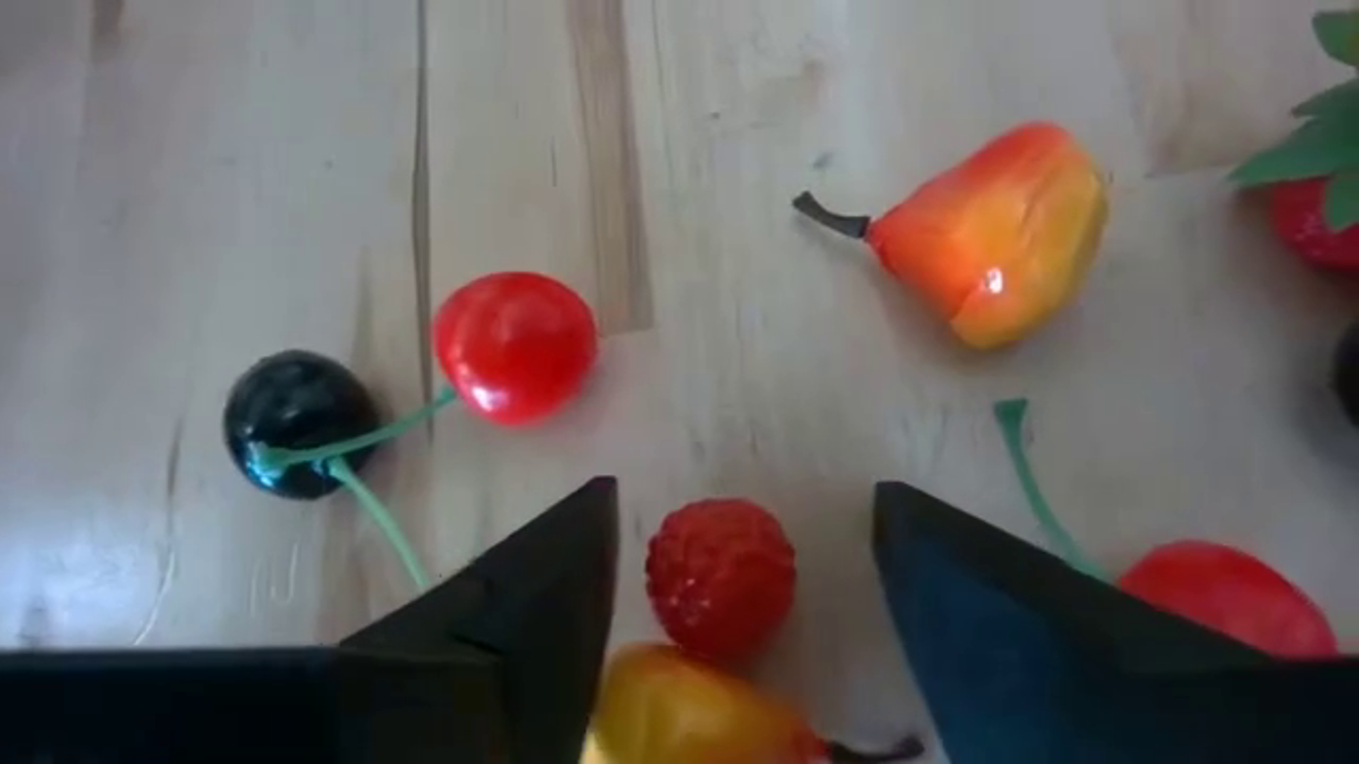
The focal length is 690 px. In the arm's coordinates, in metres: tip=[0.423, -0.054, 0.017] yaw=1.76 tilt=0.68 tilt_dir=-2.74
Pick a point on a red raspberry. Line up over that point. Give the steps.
Red raspberry: at (718, 578)
Where the gripper would land: (749, 508)
Gap right in the image: about -0.003 m
Gap up in the image: about -0.011 m
Image right, in the arm's axes = (cos(yaw), sin(yaw)) = (cos(1.76), sin(1.76)) = (-0.188, 0.982)
Image up, in the arm's axes = (-sin(yaw), cos(yaw)) = (-0.982, -0.188)
Move = gap right * image right + gap up * image up = -0.003 * (-0.188, 0.982) + (-0.011) * (-0.982, -0.188) = (0.011, -0.001) m
New position = tip + move = (0.423, -0.054) + (0.011, -0.001) = (0.434, -0.055) m
Length of the move = sqrt(0.011^2 + (-0.001)^2) = 0.011 m
Lined up to begin with (within 0.02 m)? 0.011 < 0.02, so yes
